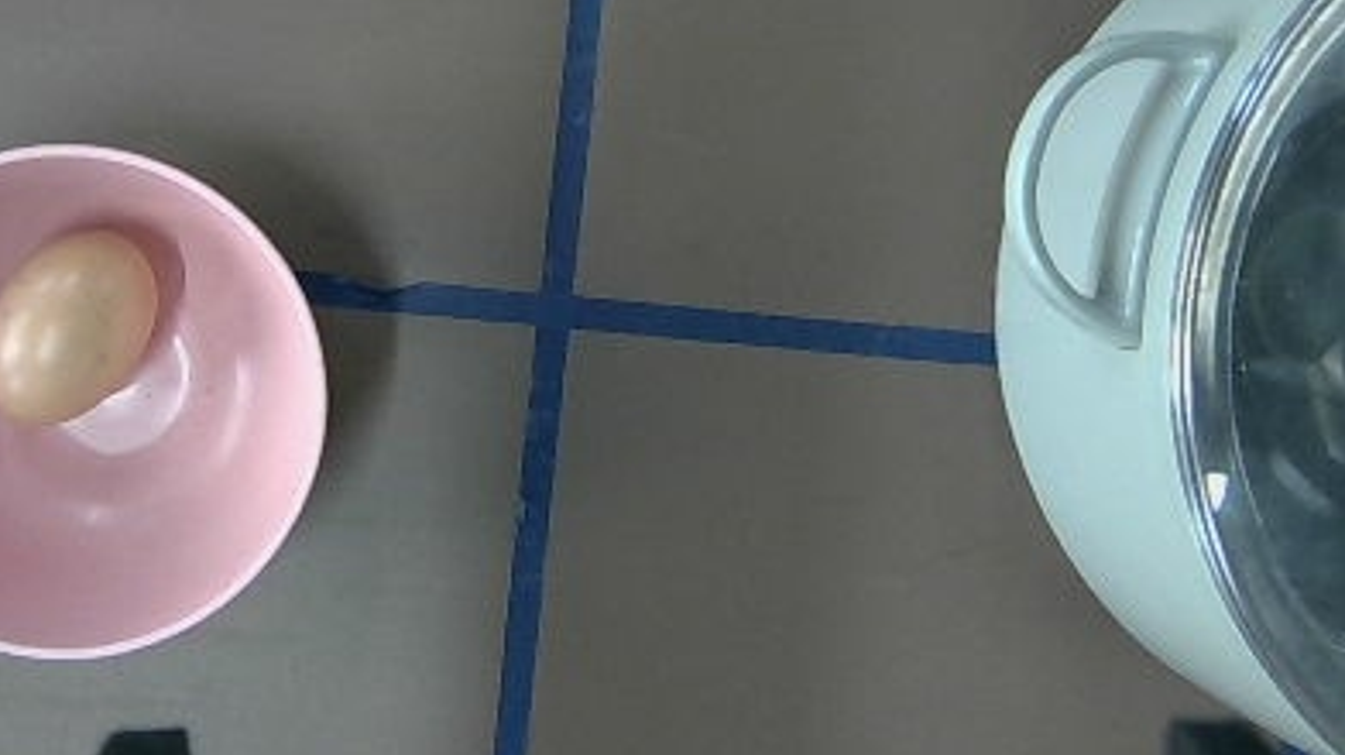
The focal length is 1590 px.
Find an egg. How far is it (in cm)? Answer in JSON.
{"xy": [66, 327], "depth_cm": 43.6}
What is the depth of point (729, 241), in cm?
47.7
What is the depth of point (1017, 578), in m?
0.483
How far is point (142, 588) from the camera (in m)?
0.435
